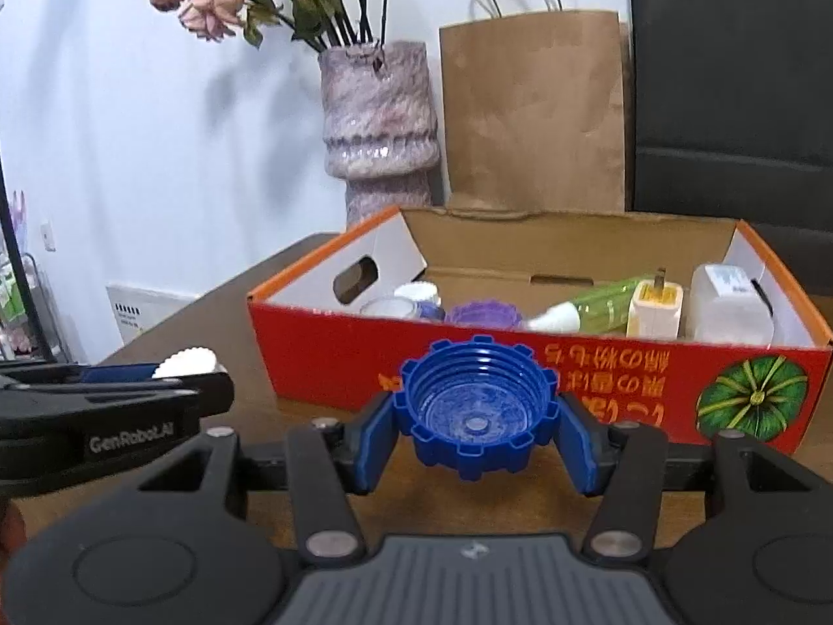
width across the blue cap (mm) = 45
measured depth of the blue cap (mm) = 147
